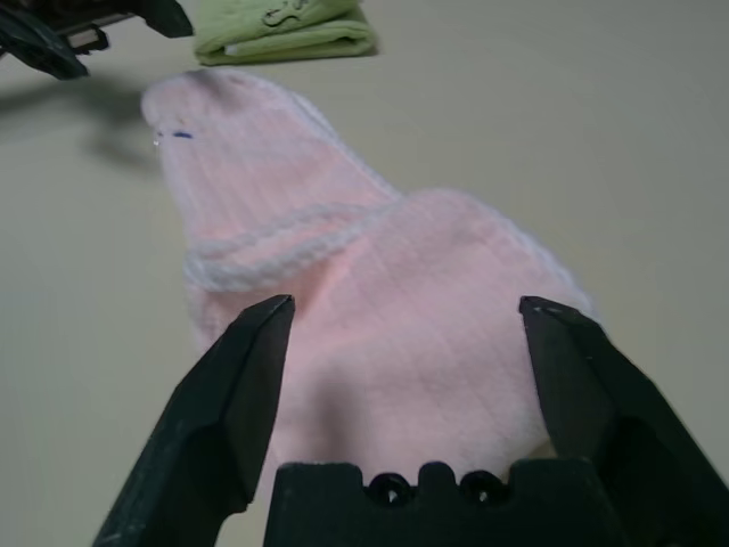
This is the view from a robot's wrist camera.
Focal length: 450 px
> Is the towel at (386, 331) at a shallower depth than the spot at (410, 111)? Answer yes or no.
Yes
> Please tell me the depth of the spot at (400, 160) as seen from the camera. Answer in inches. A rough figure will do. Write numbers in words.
Twelve inches
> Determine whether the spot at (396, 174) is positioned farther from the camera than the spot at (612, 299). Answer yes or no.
Yes
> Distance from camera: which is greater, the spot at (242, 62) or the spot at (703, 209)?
The spot at (242, 62)
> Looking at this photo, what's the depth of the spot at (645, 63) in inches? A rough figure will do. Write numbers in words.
Eighteen inches
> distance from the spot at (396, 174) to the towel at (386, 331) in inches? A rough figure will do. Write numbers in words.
Six inches
